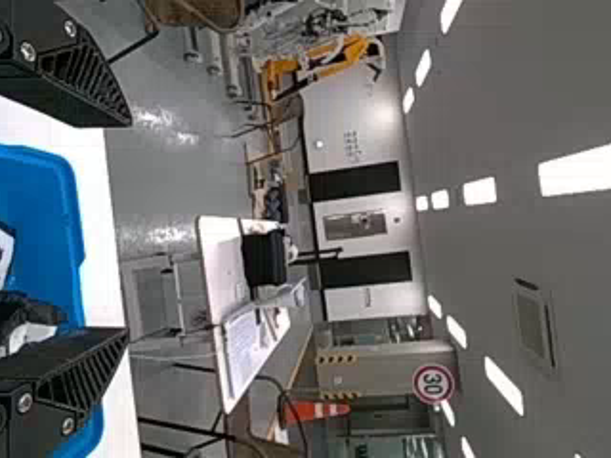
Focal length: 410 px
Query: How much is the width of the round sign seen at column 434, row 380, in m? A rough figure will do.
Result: About 0.46 m
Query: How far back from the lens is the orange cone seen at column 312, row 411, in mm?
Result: About 4811 mm
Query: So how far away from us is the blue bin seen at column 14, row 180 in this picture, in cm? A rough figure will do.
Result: About 46 cm
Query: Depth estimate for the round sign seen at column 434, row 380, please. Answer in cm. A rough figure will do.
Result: About 488 cm
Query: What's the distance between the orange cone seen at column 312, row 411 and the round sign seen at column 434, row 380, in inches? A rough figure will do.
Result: About 59 in
